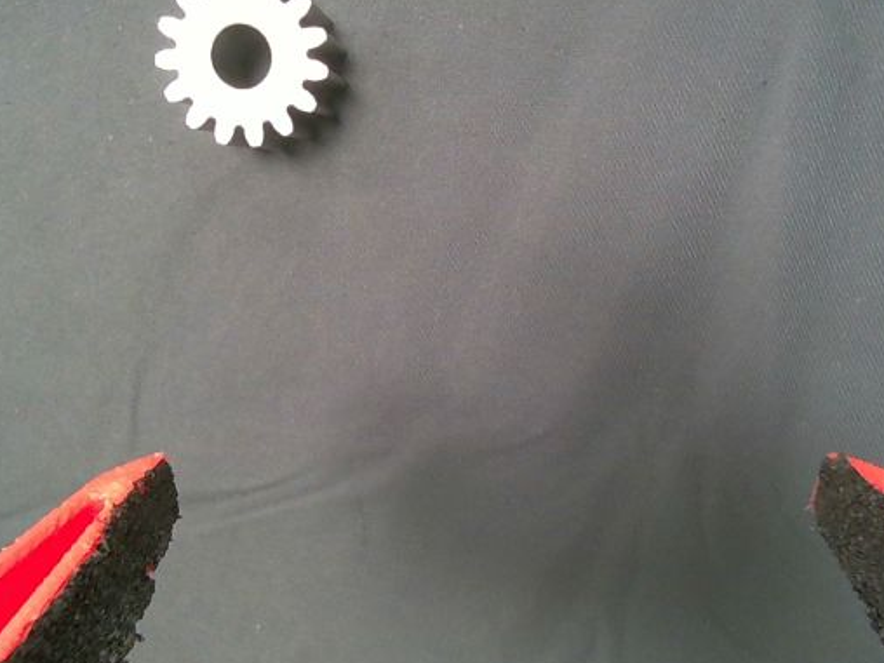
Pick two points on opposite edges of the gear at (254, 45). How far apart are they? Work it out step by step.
Real size: about 3.7 cm
Opposite edges: (185, 100), (310, 2)
Size in pixels = sqrt((310 - 185)^2 + (100 - 2)^2) = 159 px
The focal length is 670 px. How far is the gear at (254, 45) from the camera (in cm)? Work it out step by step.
Depth = focal length * real size / size in pixels = 670 * 3.7 / 159 = 15.6 cm
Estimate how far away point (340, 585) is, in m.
0.21
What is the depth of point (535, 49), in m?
0.18
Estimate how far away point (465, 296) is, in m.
0.19
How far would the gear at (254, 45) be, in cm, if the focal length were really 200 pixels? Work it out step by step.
Depth = focal length * real size / size in pixels = 200 * 3.7 / 159 = 4.7 cm
